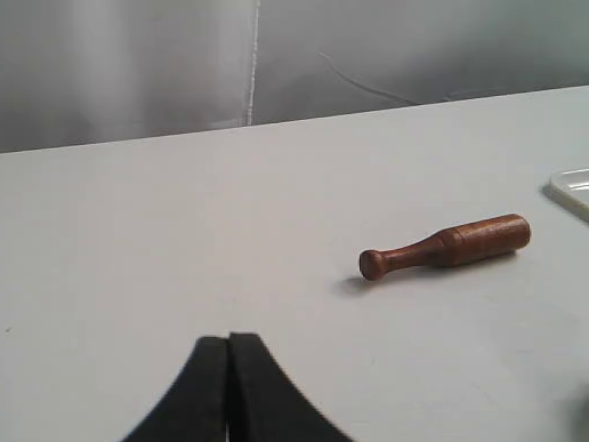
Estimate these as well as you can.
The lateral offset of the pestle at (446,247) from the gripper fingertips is 161mm right.
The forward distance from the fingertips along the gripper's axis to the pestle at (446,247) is 281mm.
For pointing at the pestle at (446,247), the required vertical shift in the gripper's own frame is down.
